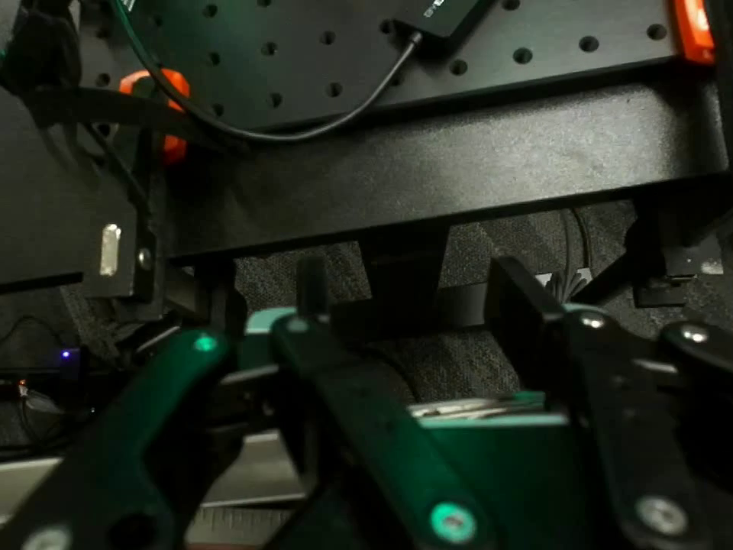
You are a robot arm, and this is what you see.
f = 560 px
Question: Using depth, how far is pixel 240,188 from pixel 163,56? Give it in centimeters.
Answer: ~5.8 centimeters.

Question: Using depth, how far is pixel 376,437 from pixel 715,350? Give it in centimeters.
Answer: ~7.3 centimeters.

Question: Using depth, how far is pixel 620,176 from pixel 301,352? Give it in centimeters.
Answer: ~14.8 centimeters.

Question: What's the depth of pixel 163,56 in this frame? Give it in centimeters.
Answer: ~20.9 centimeters.

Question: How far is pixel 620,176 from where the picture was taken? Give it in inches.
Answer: ~8.0 inches.

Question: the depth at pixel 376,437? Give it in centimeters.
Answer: ~8.0 centimeters.

